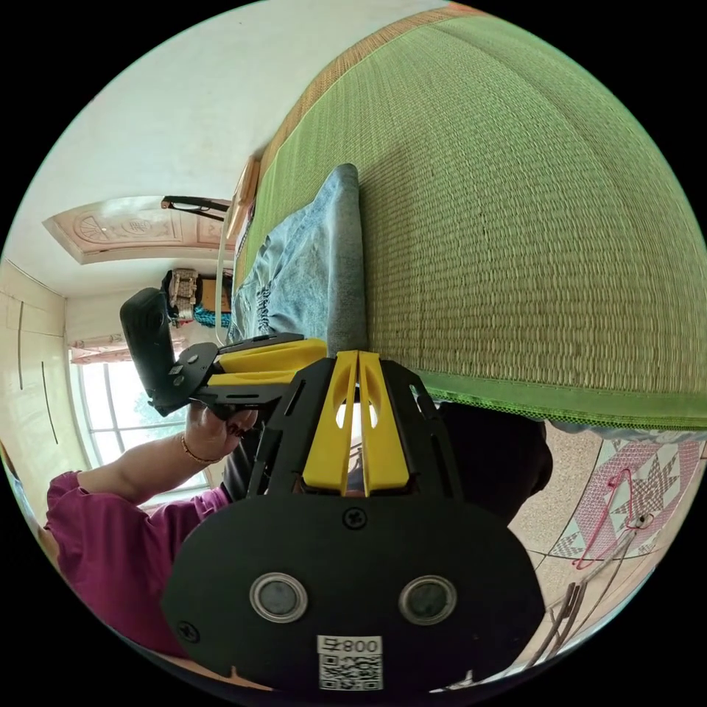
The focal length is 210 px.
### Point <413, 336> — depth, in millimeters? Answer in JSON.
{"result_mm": 180}

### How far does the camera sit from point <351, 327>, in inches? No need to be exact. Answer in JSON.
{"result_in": 8}

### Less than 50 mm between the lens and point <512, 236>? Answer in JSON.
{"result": false}

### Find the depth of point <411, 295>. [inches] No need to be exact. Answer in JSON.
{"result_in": 7}

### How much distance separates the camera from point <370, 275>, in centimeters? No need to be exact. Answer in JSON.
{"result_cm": 22}

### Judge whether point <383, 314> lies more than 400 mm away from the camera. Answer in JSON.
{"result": false}

